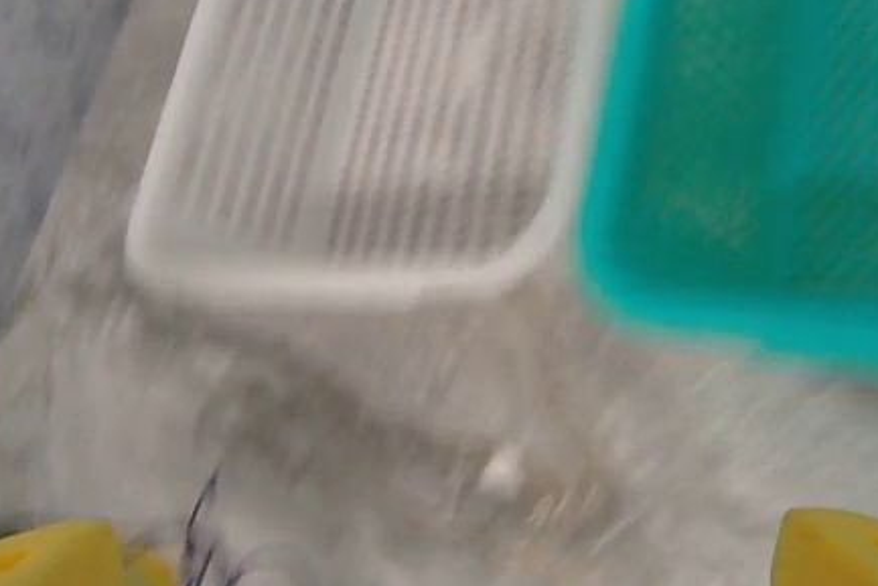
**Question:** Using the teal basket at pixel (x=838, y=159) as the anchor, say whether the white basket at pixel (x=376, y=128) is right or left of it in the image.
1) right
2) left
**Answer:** 2

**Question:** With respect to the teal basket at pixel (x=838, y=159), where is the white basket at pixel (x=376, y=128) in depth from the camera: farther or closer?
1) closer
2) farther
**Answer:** 2

